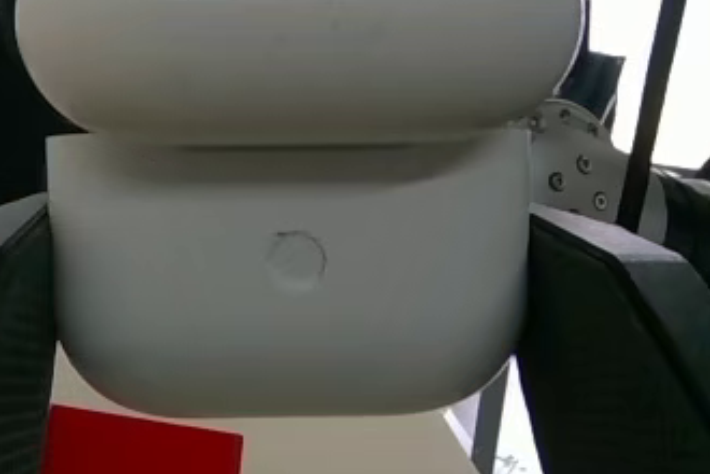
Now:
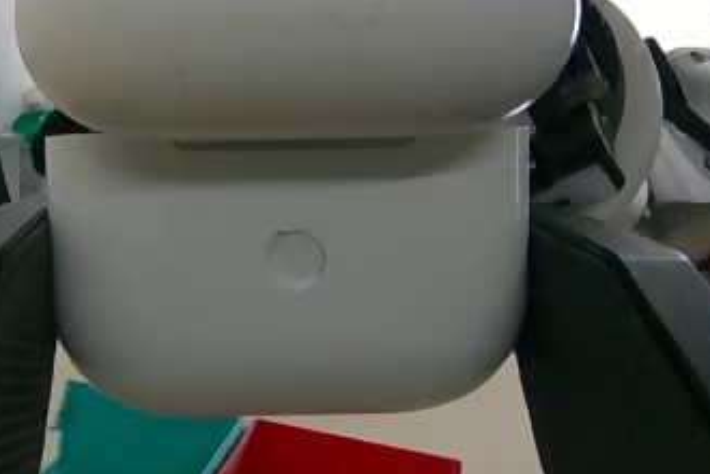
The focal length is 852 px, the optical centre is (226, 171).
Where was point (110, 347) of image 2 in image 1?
on the gripper
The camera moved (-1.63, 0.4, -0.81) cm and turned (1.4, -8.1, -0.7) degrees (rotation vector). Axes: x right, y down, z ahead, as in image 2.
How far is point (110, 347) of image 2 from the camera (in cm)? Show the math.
In image 1: it moves with the camera, so can't triangulate
Depth by eye ~ 8.8 cm
